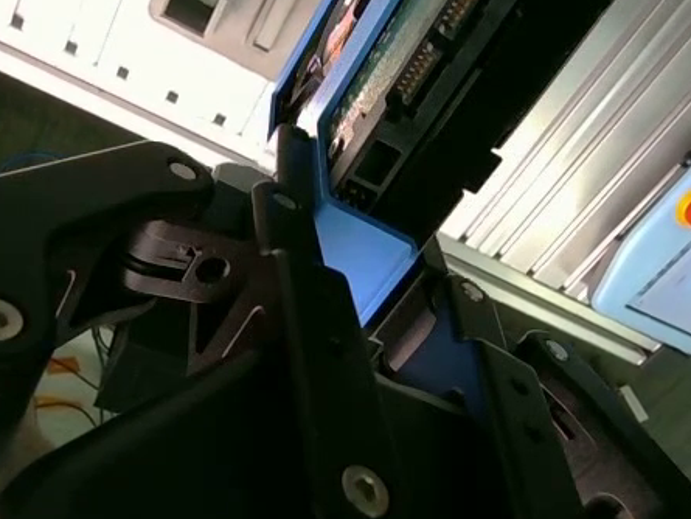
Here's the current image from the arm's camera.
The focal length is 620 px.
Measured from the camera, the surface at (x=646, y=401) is 77 in away.
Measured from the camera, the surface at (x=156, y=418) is 3 in away.
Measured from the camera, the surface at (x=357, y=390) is 3 in away.
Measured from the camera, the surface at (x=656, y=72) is 19 in away.
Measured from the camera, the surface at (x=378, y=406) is 3 in away.
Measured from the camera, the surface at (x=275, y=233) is 4 in away.
